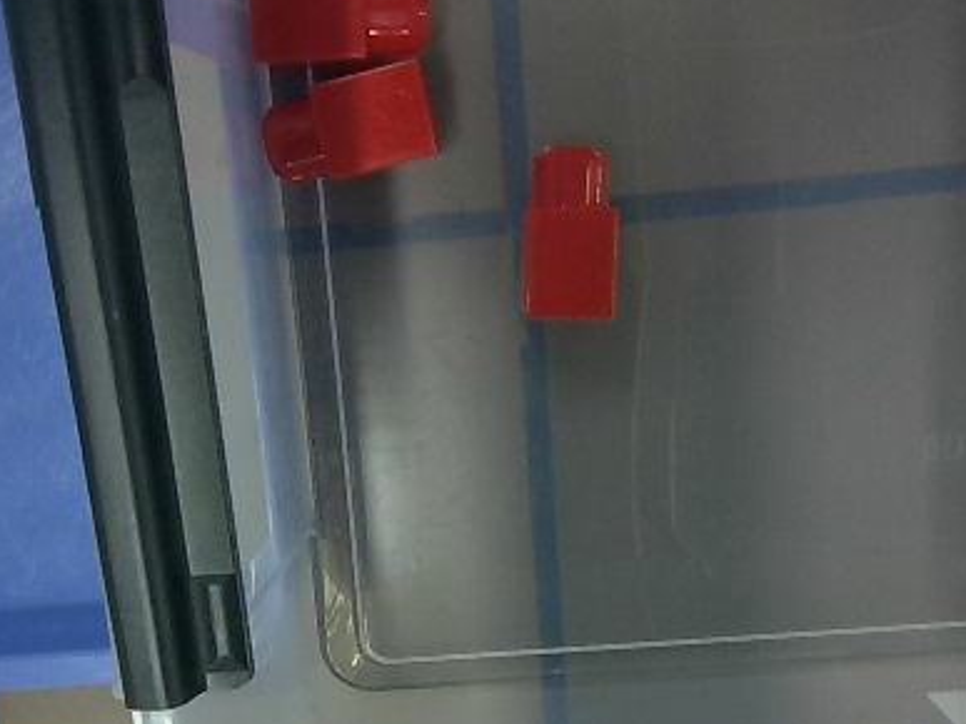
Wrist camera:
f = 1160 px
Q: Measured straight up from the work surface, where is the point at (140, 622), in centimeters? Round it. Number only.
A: 17
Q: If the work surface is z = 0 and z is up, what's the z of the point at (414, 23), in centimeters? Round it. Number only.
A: 3
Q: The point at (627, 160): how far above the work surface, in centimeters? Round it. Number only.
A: 0
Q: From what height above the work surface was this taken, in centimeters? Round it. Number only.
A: 43
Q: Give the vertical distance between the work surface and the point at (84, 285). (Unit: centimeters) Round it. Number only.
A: 17
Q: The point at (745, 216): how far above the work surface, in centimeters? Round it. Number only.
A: 0
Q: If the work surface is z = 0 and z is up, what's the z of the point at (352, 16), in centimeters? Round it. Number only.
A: 4
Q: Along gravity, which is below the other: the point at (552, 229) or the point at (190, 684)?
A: point at (552, 229)
